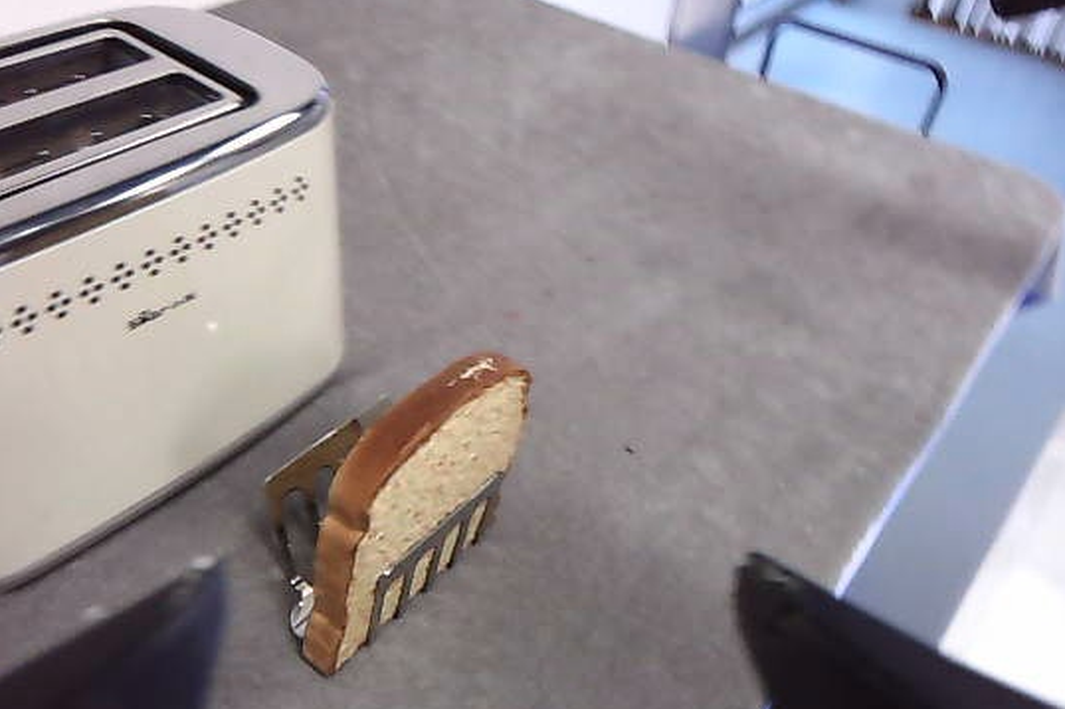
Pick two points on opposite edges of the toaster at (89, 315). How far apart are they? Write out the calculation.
True size ~ 25.4 cm
Edge pixels: (86, 21), (93, 540)
Size in the image = sqrt((93 - 86)**2 + (540 - 21)**2) = 519 px
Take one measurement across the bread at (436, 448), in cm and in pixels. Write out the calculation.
True size ~ 12.2 cm
Edge pixels: (315, 596), (509, 361)
Size in the image = sqrt((509 - 315)**2 + (596 - 361)**2) = 305 px
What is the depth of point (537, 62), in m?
0.900
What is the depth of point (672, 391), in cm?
55.1
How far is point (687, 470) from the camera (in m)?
0.502
